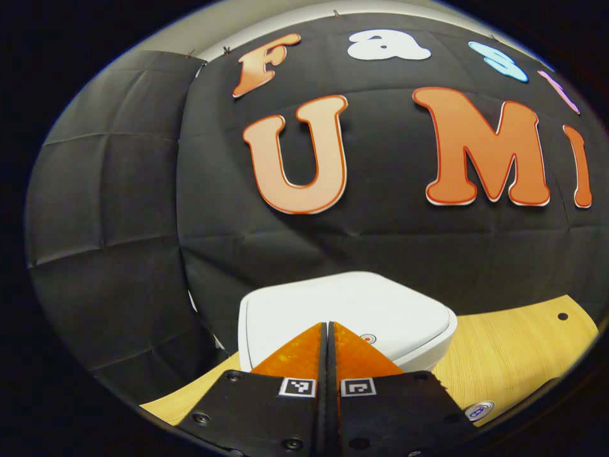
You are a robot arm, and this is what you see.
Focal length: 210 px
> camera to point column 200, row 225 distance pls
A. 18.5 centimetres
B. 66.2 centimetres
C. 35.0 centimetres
B. 66.2 centimetres
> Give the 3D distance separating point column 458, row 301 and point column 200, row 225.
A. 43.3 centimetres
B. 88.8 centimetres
B. 88.8 centimetres
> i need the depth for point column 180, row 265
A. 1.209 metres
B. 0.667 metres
B. 0.667 metres
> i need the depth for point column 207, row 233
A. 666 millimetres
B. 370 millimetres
A. 666 millimetres
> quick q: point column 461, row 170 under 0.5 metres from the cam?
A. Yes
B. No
A. Yes
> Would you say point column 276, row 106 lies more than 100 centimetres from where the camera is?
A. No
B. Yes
A. No
